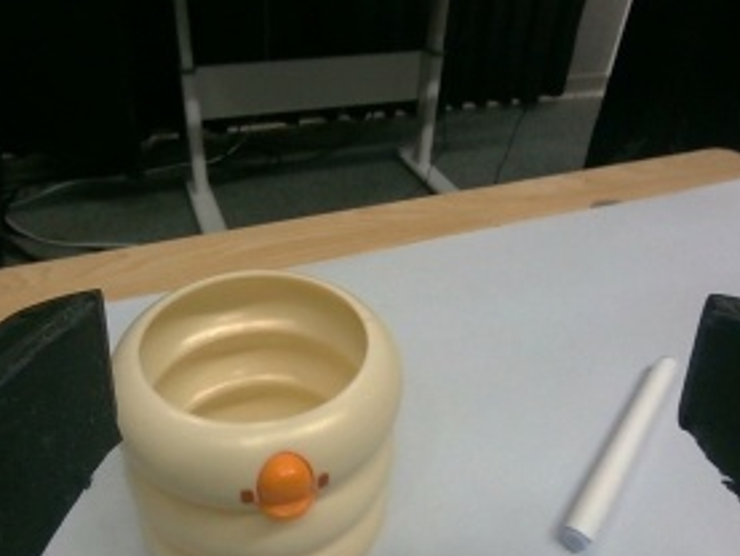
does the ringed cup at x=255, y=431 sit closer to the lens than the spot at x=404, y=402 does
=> Yes.
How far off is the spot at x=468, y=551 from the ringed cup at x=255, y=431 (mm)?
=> It's about 128 millimetres.
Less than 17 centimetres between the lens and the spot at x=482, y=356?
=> No.
